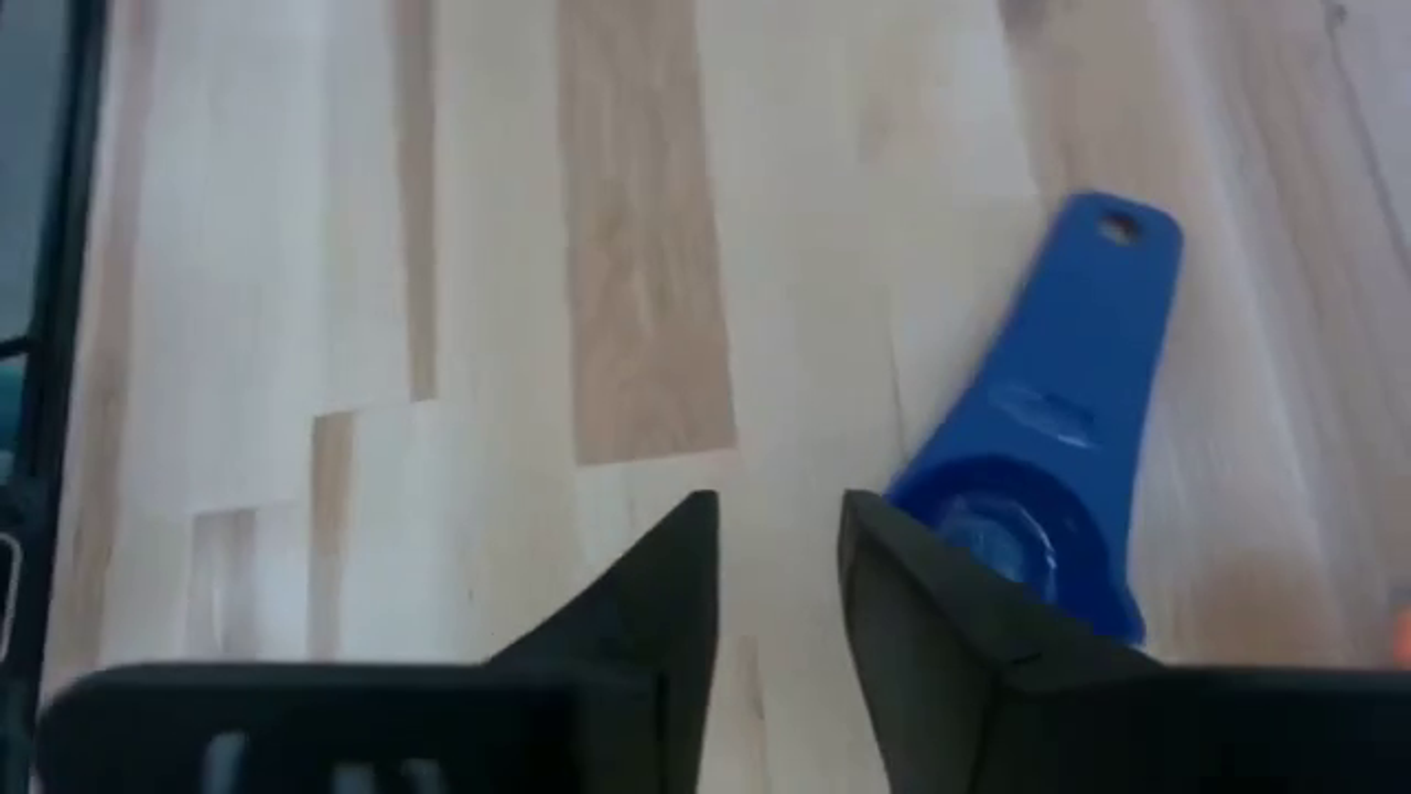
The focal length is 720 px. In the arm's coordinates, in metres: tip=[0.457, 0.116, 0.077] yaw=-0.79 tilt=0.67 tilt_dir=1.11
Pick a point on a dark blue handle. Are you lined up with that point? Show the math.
Dark blue handle: pixel (1017, 481)
Spot straight below the gripper: (838, 552)
Error right in the picture ~ 0.041 m
Error up in the picture ~ 0.013 m
Picture right, in the arm's axes = (cos(yaw), sin(yaw)) = (cos(-0.79), sin(-0.79)) = (0.704, -0.710)
Picture up, in the arm's axes = (-sin(yaw), cos(yaw)) = (0.710, 0.704)
Move = error right * picture right + error up * picture up = 0.041 * (0.704, -0.710) + 0.013 * (0.710, 0.704) = (0.038, -0.020) m
New position = tip + move = (0.457, 0.116) + (0.038, -0.020) = (0.495, 0.096) m
Length of the move = sqrt(0.038**2 + (-0.020)**2) = 0.043 m
Lined up (within 0.02 m)? 0.043 >= 0.02, so no
